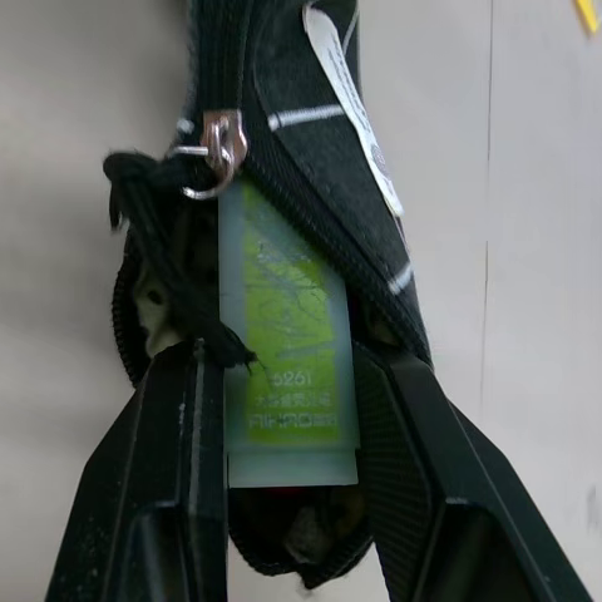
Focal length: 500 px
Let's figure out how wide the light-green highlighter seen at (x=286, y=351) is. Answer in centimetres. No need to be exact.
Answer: Roughly 2 centimetres
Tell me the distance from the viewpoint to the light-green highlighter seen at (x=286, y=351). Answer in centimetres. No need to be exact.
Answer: Roughly 8 centimetres
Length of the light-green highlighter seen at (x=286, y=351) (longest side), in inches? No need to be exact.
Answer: Roughly 2 inches
